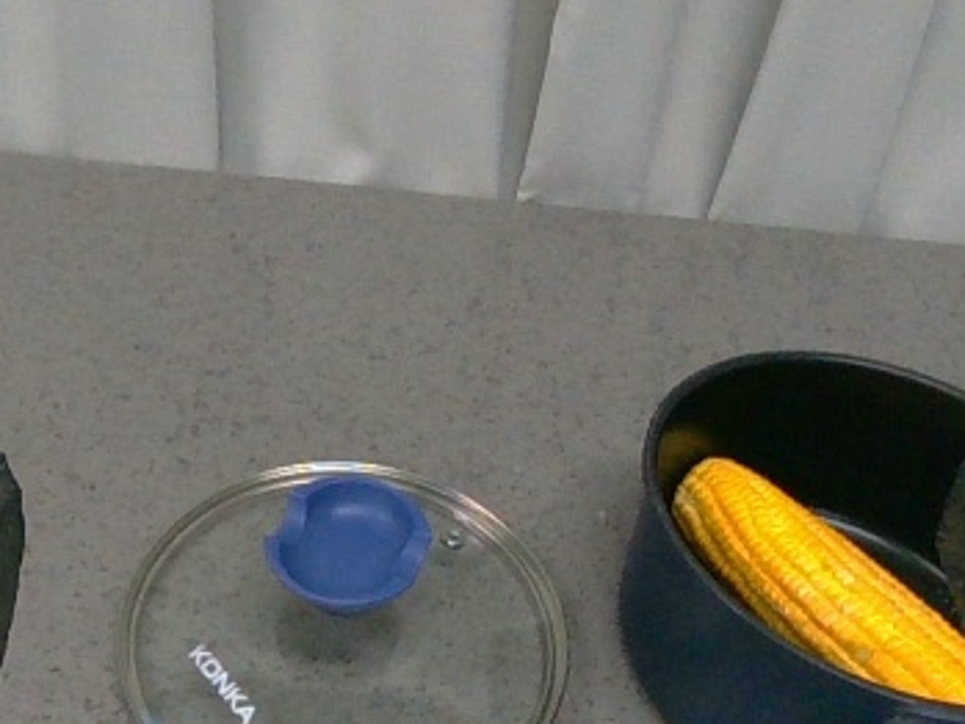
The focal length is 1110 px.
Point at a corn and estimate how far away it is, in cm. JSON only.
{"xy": [789, 565], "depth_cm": 38.7}
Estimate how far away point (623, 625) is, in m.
0.43
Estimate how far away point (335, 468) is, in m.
0.50
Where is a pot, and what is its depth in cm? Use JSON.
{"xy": [866, 440], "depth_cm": 46.2}
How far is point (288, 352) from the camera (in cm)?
57.7
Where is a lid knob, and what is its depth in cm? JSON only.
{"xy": [352, 540], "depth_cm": 40.8}
